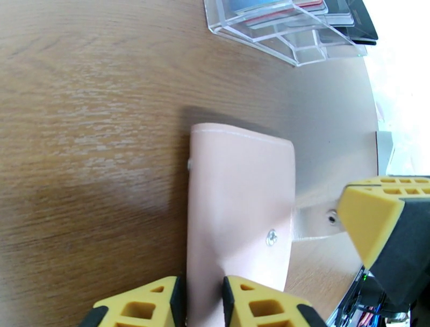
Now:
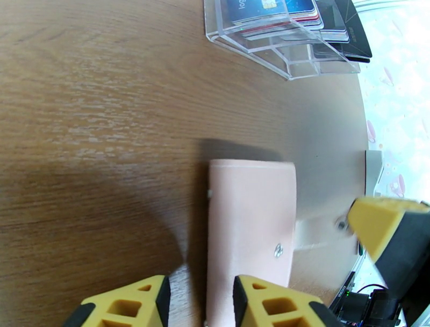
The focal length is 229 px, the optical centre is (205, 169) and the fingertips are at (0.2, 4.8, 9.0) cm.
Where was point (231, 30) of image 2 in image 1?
[234, 21]
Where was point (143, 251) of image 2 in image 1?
[161, 254]
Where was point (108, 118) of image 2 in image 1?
[115, 124]
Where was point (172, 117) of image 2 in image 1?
[181, 116]
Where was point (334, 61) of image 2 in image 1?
[341, 45]
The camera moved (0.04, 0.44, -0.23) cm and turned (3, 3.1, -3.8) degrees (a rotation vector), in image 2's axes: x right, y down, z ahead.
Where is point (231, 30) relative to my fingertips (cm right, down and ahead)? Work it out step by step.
Match in image 1: (234, 21)
Lens distortion: too large to triangulate
Depth by eye: about 10.5 cm
Right of the camera: about 1.4 cm
Down from the camera: about -7.5 cm
From the fingertips = (right, down, depth) - fingertips = (1.4, -7.5, 10.5) - (0.2, 4.8, 9.0) = (1.2, -12.3, 1.5) cm
Is that point where the fingertips would close? no
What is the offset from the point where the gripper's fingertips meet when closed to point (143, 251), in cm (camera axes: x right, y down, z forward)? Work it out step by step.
Match in image 1: (161, 254)
Lens distortion: too large to triangulate
Depth by eye: about 8.8 cm
Right of the camera: about -2.6 cm
Down from the camera: about 3.4 cm
From the fingertips = (right, down, depth) - fingertips = (-2.6, 3.4, 8.8) - (0.2, 4.8, 9.0) = (-2.8, -1.4, -0.2) cm
Is that point where the fingertips would close? maybe
